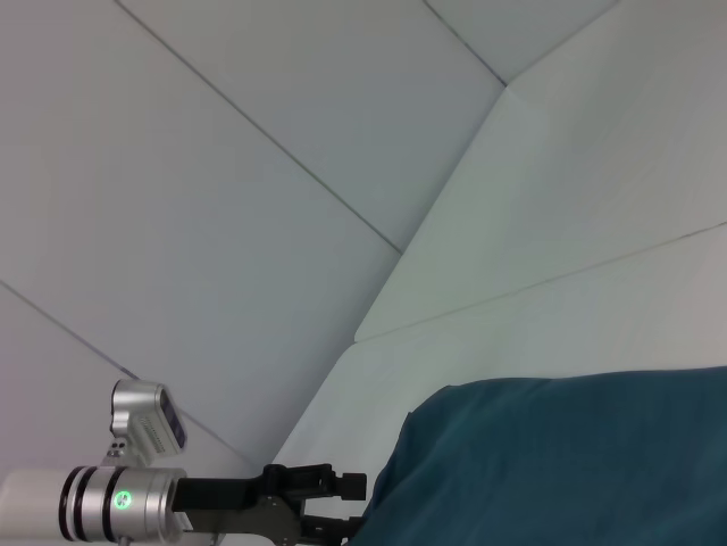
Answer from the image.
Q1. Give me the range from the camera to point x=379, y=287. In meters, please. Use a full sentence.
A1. From the lens, point x=379, y=287 is about 1.080 m away.

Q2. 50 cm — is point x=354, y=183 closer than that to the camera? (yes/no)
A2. No.

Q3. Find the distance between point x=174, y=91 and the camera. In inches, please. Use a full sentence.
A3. Point x=174, y=91 is at a depth of 39.1 in.

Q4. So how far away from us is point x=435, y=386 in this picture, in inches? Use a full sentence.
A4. In camera coordinates, point x=435, y=386 has a depth of 26.3 in.

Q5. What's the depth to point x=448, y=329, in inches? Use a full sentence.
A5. Point x=448, y=329 appears at a camera distance of 29.1 in.

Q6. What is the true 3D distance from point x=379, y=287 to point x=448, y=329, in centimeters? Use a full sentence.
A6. The estimated distance from point x=448, y=329 to point x=379, y=287 is 35.1 cm.

